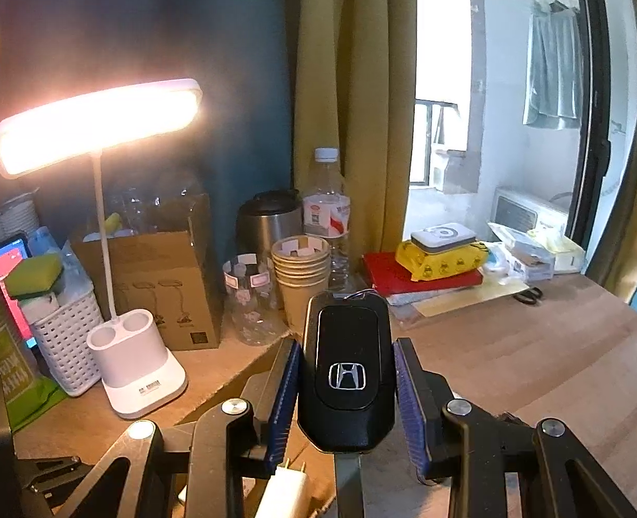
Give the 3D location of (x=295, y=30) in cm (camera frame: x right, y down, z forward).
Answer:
(-3.9, -31.0, 35.5)

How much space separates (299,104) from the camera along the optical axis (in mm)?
397

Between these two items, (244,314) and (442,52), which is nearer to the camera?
(244,314)

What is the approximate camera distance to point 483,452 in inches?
2.20

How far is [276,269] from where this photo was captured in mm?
389

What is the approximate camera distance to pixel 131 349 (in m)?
0.309

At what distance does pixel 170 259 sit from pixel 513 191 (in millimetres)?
2501

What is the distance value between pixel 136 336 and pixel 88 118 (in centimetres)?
24.6

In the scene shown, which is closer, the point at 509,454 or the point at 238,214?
the point at 509,454

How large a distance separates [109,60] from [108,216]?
219 mm

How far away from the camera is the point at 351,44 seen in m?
0.384

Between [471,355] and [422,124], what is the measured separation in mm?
2127

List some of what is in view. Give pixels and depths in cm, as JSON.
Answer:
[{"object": "black Honda car key", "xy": [346, 374], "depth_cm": 10.8}, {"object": "metal blade", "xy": [351, 515], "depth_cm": 7.9}, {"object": "white charger plug", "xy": [281, 507], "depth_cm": 16.8}]

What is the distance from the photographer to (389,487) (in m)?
0.218

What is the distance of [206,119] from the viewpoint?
0.379 meters

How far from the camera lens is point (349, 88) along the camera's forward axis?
0.415m

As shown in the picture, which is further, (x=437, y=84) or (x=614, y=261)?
(x=437, y=84)

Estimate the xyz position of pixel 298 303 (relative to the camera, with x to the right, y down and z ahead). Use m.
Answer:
(-0.025, 0.056, 0.400)
